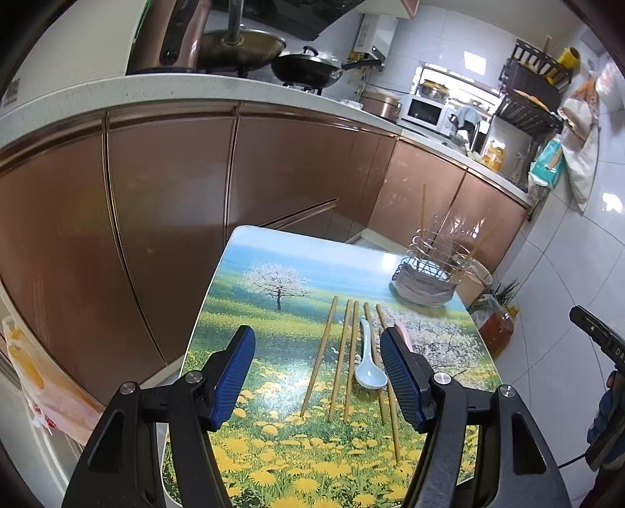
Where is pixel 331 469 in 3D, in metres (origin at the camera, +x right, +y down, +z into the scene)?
(0.017, 0.241, 0.209)

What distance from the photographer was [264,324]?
362 mm

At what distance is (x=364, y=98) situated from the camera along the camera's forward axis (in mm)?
1431

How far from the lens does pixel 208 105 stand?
0.319m

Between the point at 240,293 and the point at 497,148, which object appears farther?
the point at 497,148

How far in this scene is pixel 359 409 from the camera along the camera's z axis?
28.4 cm

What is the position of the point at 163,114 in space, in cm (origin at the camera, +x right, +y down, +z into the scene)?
(-24.0, -23.7, 26.2)

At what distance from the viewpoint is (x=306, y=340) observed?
1.177 feet

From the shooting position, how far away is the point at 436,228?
4.345 feet

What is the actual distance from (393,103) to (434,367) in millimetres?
1711

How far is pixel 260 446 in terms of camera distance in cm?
21.6

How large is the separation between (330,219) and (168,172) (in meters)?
0.763

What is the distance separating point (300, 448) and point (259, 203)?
544 millimetres

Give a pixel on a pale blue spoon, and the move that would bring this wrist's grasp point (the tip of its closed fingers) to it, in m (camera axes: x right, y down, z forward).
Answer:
(370, 371), offset (0.077, 0.117, 0.187)

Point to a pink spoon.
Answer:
[402, 327]

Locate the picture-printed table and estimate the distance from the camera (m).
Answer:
(258, 281), 0.432 m

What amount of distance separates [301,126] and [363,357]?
0.554m

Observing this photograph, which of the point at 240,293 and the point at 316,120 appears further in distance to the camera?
the point at 316,120

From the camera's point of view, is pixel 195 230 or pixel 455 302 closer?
pixel 195 230

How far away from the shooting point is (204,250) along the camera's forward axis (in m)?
0.512
